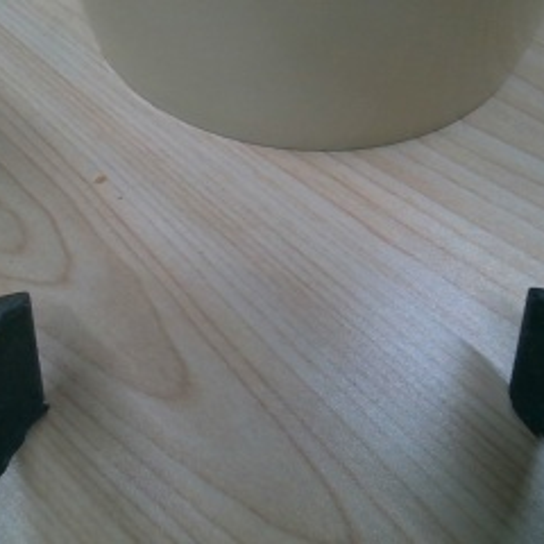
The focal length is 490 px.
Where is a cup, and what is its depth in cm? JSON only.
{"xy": [298, 73], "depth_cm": 10.5}
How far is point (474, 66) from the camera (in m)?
0.114
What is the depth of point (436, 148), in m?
0.124
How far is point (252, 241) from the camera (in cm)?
11.2
